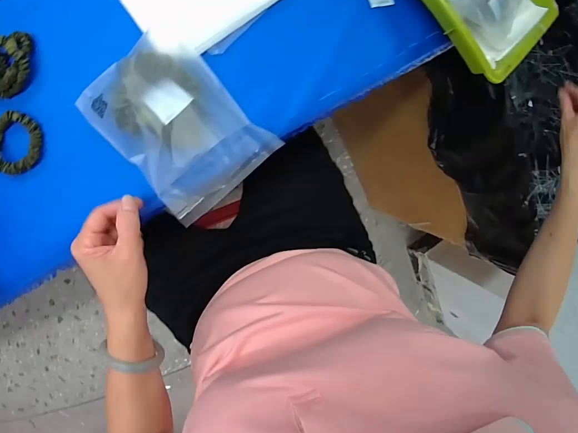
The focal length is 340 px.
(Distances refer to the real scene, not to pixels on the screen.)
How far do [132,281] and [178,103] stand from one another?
162 millimetres

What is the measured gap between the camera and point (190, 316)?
0.474 m

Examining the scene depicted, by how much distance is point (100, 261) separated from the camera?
0.870ft

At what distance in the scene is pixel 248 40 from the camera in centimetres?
31.6

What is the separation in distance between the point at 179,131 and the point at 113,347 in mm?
217

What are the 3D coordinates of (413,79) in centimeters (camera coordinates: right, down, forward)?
(25.0, -25.2, 58.7)

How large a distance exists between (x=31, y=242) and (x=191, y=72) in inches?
9.97

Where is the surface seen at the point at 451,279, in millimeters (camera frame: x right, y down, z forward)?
(526, 205, 991)

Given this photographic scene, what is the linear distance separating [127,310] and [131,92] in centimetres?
19.8

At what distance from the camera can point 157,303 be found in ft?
1.613

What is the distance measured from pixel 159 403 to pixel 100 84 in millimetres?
352

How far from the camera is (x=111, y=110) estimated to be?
26.8 centimetres

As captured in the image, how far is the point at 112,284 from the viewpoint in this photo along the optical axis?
0.270 meters

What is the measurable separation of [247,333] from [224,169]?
168 millimetres

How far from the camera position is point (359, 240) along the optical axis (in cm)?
53.1

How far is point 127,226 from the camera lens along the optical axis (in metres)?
0.270

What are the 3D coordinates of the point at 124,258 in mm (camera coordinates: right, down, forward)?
(-139, 38, 267)

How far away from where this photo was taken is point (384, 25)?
1.152 ft

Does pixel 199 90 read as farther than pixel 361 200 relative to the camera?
No
